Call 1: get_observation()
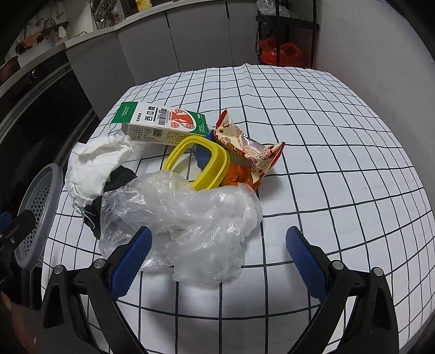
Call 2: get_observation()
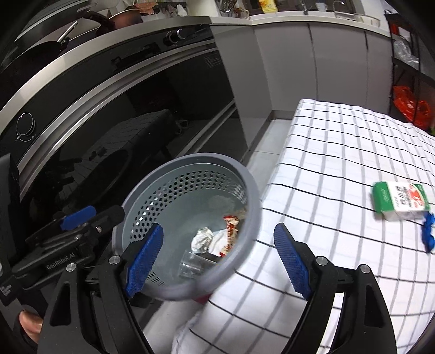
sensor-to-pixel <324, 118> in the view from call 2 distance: 0.326 metres
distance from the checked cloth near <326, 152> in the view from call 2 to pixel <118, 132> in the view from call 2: 0.436 metres
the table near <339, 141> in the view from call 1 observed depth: 0.197 metres
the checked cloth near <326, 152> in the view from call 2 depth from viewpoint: 0.257 metres
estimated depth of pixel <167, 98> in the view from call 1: 0.323 metres
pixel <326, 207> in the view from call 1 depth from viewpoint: 0.150 metres
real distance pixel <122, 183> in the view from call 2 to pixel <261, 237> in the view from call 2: 0.338 metres
